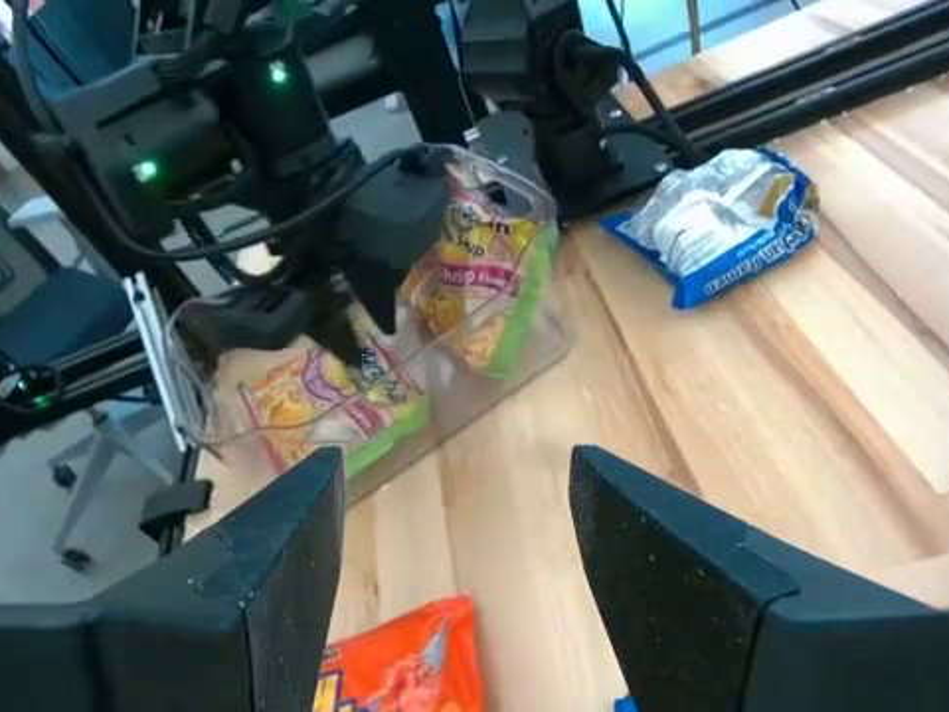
- Which horizontal direction in the image must a gripper holding the blue-and-white packet at <722, 224> go to deliver it to the red-orange packet at <402, 669>, right or left?
= left
- If this image were projected onto a thin translucent screen, which side of the blue-and-white packet at <722, 224> would the red-orange packet at <402, 669> seem to be on, left or right, to someone standing beside the projector?
= left
